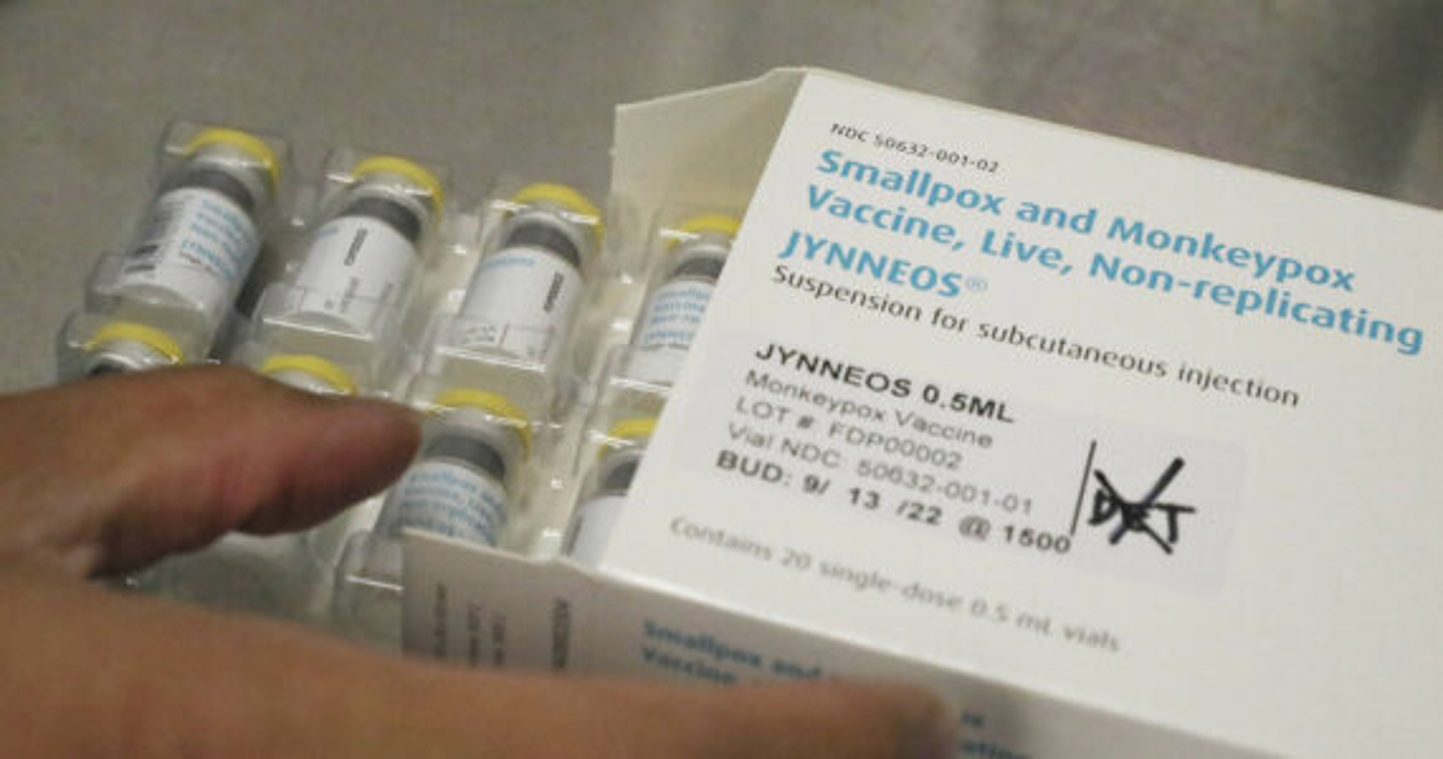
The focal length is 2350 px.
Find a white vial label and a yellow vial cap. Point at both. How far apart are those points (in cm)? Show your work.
White vial label: pixel (193, 249), depth ~ 33.3 cm
Yellow vial cap: pixel (312, 370), depth ~ 31.7 cm
Offset in the image plane ~ 2.6 cm
Depth offset = 33.3 - 31.7 = 1.6 cm
Straight-line distance = sqrt(offset in the image plane**2 + depth offset**2) = sqrt(2.6**2 + 1.6**2) = 3.1 cm
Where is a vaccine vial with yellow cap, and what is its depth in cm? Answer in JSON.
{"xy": [188, 251], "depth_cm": 33.2}
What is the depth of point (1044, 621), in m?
0.26
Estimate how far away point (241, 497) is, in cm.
26.7
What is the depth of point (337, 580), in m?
0.30
